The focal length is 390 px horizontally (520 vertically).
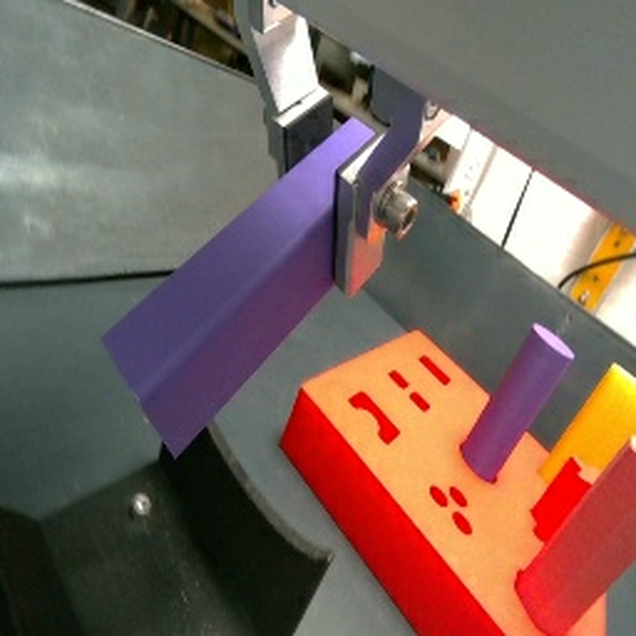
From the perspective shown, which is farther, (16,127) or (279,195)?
(16,127)

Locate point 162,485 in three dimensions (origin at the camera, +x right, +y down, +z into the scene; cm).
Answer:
(-9.3, 7.9, 24.3)

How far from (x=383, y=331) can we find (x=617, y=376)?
11.13 inches

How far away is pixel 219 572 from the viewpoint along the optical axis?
0.22 m

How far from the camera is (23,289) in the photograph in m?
0.31

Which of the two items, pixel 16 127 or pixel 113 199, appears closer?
pixel 16 127

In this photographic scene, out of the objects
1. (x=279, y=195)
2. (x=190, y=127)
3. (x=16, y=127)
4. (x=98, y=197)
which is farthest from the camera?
(x=190, y=127)

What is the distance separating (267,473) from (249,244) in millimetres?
211

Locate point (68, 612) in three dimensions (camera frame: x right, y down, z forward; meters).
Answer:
(-0.112, 0.102, 0.178)

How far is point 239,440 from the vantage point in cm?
30.5

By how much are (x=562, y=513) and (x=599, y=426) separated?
83 millimetres

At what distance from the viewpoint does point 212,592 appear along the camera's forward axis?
0.21 meters

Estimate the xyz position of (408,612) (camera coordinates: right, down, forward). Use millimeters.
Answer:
(66, 150, 260)

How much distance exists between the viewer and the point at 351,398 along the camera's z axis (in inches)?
12.56

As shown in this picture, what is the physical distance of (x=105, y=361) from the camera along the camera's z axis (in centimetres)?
30.0

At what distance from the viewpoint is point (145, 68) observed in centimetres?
42.6

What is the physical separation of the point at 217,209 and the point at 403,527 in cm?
34.5

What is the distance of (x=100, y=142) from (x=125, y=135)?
0.095 feet

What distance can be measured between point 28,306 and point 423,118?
0.33 m

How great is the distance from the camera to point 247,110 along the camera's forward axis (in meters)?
0.54

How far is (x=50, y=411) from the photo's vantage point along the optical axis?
0.25 metres

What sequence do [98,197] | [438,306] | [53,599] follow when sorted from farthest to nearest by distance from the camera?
[438,306] → [98,197] → [53,599]

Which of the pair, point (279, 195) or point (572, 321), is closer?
point (279, 195)
